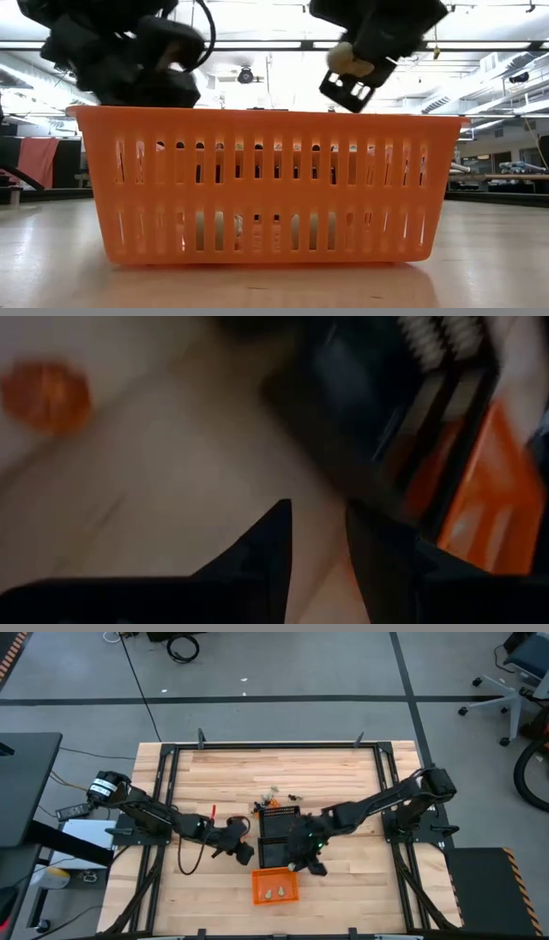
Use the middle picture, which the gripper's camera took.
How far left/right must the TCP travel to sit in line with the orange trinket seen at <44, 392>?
Left 9.1cm.

